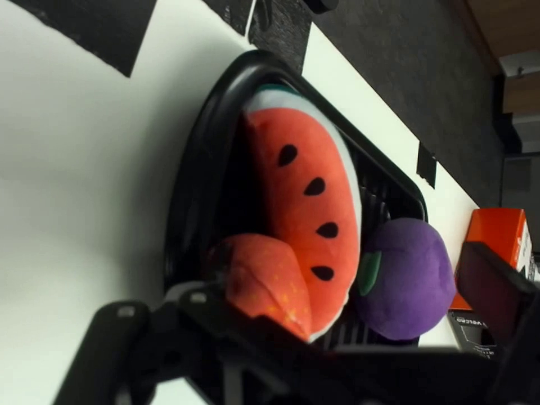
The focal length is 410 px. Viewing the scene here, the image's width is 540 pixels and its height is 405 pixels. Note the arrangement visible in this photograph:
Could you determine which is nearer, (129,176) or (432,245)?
(129,176)

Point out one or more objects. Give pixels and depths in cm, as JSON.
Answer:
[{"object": "purple round plush", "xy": [408, 280], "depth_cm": 26.4}, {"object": "watermelon-slice plush", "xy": [310, 197], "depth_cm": 18.8}, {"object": "black ribbed tray", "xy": [192, 186], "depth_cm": 16.1}]

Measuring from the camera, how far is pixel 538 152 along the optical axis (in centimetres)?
377.6

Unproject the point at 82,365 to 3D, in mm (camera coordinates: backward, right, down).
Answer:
(-89, -40, 35)

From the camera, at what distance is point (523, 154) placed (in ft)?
12.617

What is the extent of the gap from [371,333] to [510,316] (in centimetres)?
18.8

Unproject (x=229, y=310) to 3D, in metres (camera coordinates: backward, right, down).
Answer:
(-0.109, -0.011, 0.029)

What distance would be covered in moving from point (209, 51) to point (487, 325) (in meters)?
0.167

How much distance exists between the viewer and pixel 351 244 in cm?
19.4

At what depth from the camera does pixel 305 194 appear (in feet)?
0.617

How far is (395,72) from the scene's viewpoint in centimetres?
219.1

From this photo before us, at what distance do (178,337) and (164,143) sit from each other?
0.317ft

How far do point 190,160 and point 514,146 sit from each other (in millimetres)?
4399

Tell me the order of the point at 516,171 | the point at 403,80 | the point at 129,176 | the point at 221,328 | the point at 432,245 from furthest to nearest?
1. the point at 516,171
2. the point at 403,80
3. the point at 432,245
4. the point at 129,176
5. the point at 221,328

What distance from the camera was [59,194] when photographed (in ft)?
0.486

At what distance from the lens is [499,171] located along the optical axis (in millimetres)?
3841

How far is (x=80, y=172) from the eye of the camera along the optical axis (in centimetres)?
15.4

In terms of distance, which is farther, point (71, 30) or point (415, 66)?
point (415, 66)
